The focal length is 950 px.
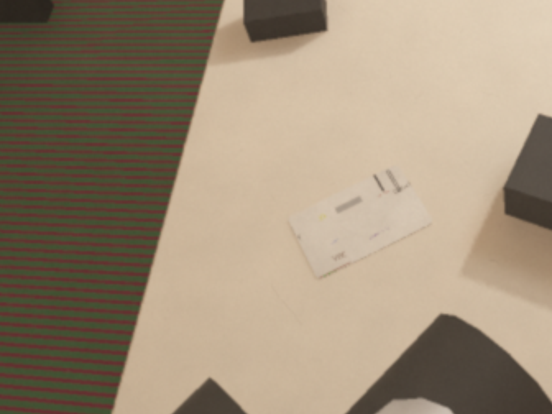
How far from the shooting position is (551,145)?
1.975ft

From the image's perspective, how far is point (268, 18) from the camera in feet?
2.383

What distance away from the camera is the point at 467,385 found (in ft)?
1.242

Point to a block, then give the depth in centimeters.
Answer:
(285,10), 72.6 centimeters

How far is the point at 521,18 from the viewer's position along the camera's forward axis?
0.703 metres
